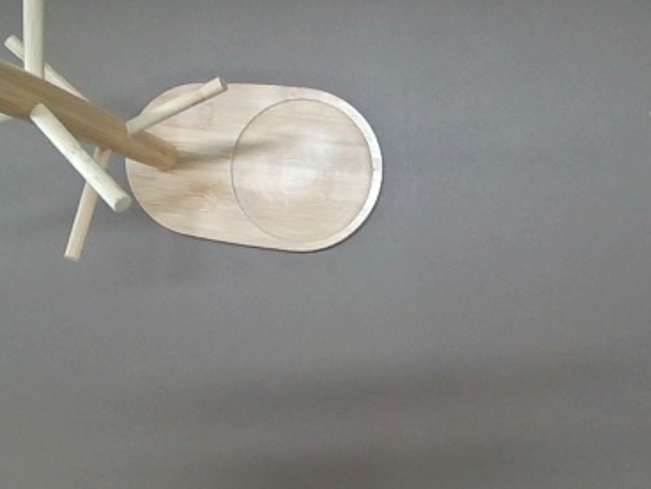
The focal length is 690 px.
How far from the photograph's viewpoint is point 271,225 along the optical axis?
58.7cm

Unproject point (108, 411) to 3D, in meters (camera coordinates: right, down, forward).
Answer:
(-0.193, 0.149, 0.603)

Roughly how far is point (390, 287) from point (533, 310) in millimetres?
124

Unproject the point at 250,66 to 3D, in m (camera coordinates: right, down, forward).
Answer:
(-0.063, -0.150, 0.595)

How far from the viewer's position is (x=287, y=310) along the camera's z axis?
0.592 meters

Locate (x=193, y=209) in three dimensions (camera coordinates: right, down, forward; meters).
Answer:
(-0.112, -0.028, 0.592)

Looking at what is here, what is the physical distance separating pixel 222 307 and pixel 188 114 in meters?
0.166

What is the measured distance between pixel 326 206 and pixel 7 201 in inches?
11.06

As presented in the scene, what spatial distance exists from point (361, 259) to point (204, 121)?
17.7 centimetres

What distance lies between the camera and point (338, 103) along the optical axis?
582 millimetres

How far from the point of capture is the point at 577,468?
0.575 metres

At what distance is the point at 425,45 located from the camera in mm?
586

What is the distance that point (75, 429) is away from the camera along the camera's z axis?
605 millimetres

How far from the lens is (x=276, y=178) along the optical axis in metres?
0.586

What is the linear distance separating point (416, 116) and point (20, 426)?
0.444 meters

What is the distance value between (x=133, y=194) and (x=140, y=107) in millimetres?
74

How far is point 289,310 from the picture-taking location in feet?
1.943

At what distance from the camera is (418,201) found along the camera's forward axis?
0.586 meters
